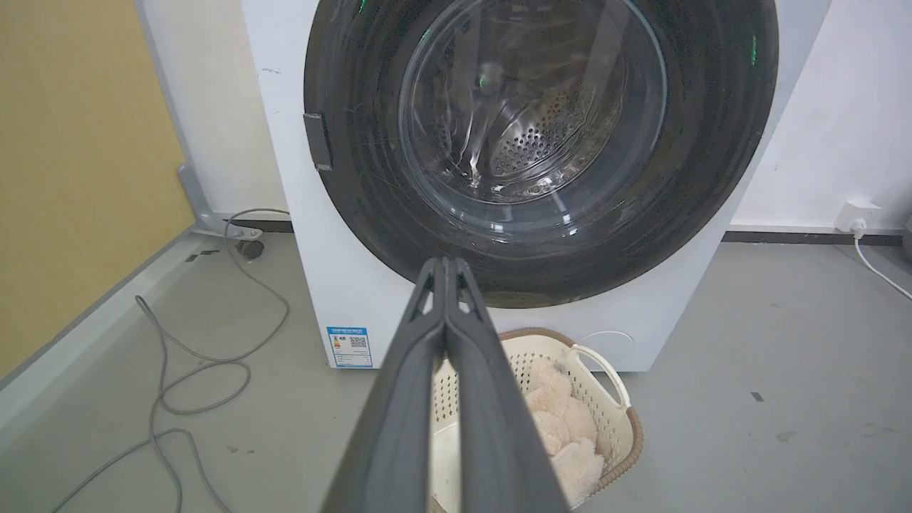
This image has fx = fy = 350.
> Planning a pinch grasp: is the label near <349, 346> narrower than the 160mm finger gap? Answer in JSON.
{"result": true}
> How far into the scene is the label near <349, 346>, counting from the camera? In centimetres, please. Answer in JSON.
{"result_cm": 63.6}
